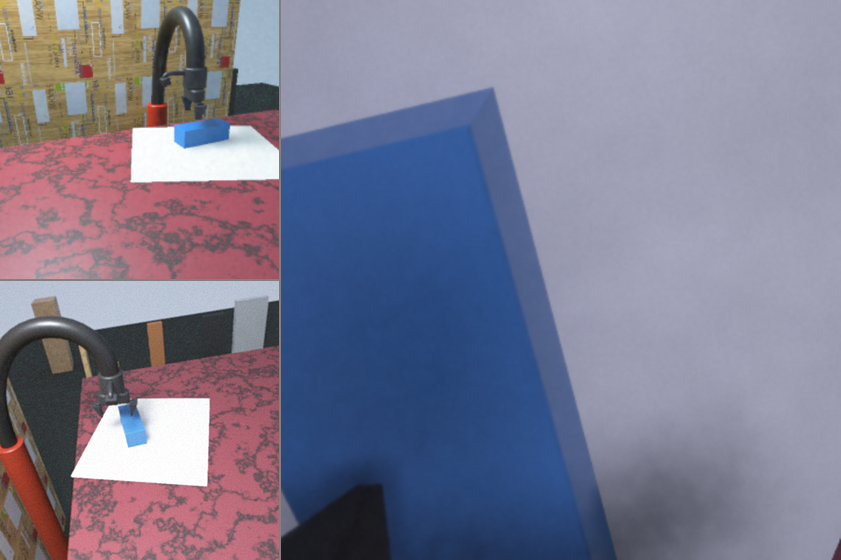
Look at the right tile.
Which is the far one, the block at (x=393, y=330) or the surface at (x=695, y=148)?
surface at (x=695, y=148)
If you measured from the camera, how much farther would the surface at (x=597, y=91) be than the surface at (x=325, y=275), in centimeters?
4.2
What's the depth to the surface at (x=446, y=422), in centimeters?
14.2
